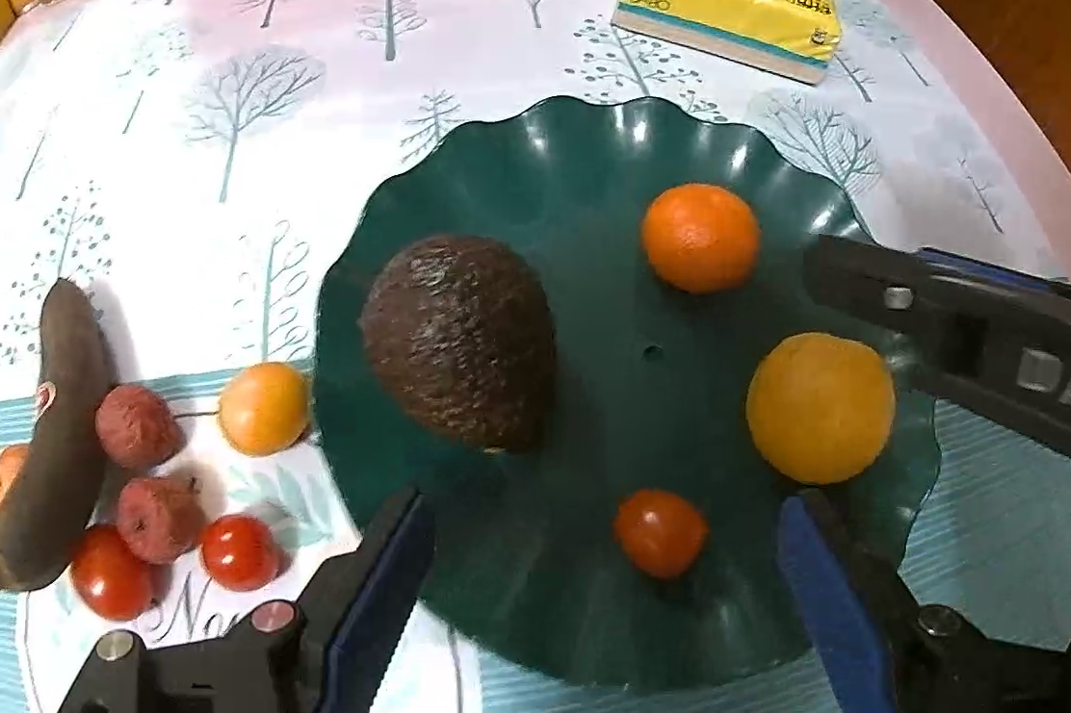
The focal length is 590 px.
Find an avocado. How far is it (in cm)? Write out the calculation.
Position in the image: (463, 354)
Edge pixels: (454, 440), (463, 236)
Apparent span = sqrt((463 - 454)^2 + (440 - 236)^2) = 204 px
Actual span: about 6.2 cm
Distance = focal length * actual span / apparent span = 590 * 6.2 / 204 = 17.9 cm
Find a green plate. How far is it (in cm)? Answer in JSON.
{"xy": [565, 159], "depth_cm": 25.1}
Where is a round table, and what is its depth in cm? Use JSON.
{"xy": [430, 12], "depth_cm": 31.4}
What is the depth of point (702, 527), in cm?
17.8
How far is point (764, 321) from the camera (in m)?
0.237
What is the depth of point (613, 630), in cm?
16.8
